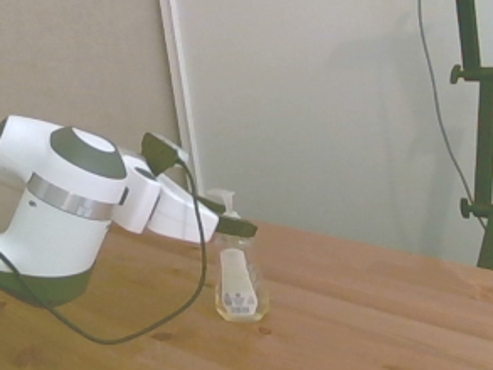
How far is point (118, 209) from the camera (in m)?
0.682
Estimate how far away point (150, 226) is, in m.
0.758
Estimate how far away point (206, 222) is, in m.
0.766
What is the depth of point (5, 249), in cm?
60.5
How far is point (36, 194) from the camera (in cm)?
66.3
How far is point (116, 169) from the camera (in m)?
0.675
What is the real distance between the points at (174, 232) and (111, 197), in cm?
11.4
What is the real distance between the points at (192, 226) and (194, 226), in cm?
0.2
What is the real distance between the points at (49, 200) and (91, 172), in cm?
4.9
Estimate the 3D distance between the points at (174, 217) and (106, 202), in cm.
11.0
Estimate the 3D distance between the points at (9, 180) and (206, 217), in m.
0.223
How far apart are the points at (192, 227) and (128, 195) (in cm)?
8.2
